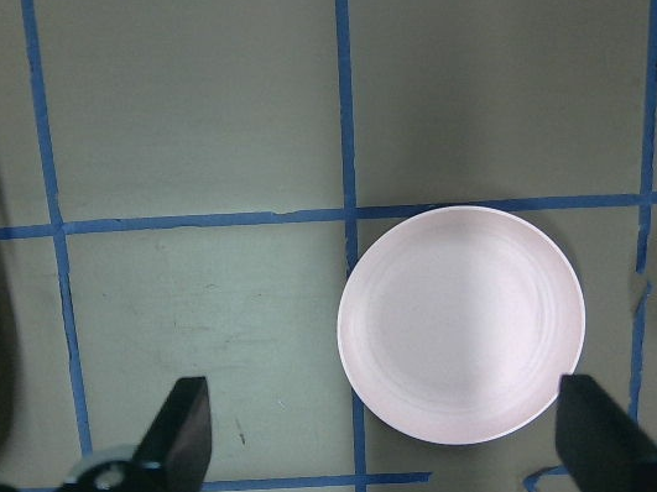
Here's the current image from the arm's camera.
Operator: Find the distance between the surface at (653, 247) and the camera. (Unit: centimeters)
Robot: approx. 47.1 cm
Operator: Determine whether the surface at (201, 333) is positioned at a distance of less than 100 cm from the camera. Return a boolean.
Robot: true
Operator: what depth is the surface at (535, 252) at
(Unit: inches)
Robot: approx. 18.0 in
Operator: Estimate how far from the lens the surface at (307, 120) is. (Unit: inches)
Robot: approx. 18.0 in
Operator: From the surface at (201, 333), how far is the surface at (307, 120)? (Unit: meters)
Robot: approx. 0.198 m
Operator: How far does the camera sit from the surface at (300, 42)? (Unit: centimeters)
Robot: approx. 44.8 cm
